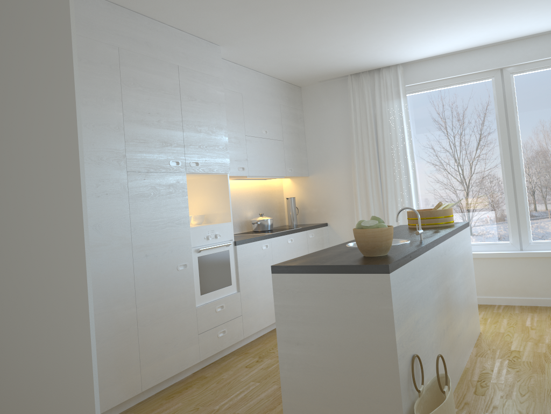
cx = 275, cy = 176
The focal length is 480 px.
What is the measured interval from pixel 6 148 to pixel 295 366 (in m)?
1.63

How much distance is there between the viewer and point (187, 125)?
12.4 feet

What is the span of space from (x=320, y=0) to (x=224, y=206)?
190 cm

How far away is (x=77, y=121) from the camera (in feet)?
5.76

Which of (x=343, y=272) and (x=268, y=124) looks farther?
(x=268, y=124)

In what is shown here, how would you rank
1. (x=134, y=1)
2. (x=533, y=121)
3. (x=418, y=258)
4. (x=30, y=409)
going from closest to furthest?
(x=30, y=409), (x=418, y=258), (x=134, y=1), (x=533, y=121)

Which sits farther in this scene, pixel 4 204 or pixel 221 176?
pixel 221 176

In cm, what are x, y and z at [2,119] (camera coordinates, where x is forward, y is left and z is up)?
(199, 114, 24)

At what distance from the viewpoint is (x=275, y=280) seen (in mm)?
2363

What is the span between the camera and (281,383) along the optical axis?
7.69 feet

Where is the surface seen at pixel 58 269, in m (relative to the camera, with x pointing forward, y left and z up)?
(1.80, 0.82, -0.35)

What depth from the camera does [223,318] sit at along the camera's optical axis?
12.9 ft

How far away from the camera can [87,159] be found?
2.93 meters

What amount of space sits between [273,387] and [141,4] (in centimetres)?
279

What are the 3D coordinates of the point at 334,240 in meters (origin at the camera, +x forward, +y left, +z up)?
(5.90, -0.73, -0.78)

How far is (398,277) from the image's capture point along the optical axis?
86.0 inches

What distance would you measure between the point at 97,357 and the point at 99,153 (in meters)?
1.24

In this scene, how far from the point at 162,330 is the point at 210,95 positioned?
194 centimetres

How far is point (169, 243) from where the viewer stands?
3.48 m

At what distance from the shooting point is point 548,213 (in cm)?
483

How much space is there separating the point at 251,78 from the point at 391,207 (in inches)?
84.0

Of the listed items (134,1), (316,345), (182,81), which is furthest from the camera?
(182,81)

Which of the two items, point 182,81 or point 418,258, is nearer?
point 418,258
